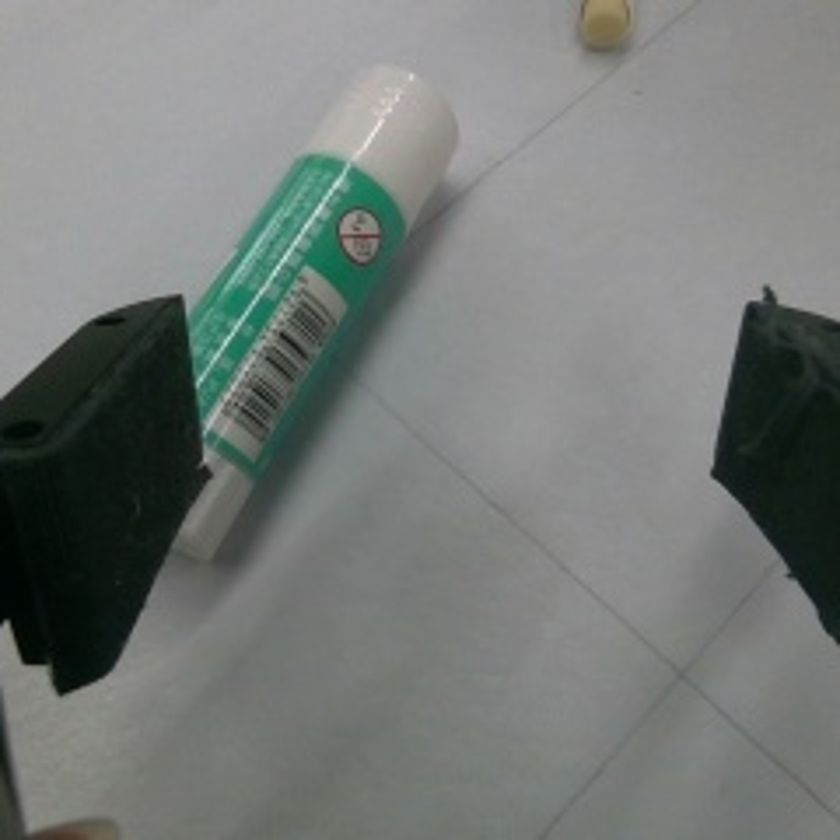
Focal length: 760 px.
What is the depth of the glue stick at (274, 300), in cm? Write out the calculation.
Physical size ≈ 2.2 cm
Endpoints: (225, 271), (336, 337)
Size in pixels = √((336 - 225)² + (337 - 271)²) = 129 px
Distance = focal length × physical size / size in pixels = 760 × 2.2 / 129 = 13.0 cm
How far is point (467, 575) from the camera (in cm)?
12.7
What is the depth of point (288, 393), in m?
0.126
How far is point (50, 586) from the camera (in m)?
0.074
